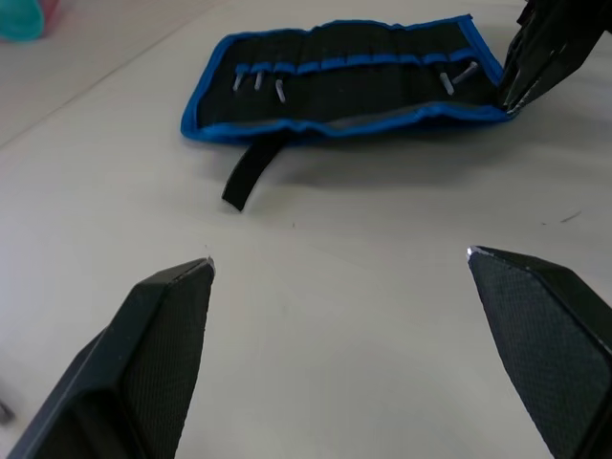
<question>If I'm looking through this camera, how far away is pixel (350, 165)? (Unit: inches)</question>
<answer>8.8</answer>
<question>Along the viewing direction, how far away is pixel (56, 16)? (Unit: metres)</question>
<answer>0.372</answer>
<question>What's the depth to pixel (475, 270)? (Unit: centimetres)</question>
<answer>9.8</answer>
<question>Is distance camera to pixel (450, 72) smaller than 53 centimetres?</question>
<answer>Yes.</answer>
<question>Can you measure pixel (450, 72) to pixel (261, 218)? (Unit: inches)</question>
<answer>7.1</answer>
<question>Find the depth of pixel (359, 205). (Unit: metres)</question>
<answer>0.202</answer>
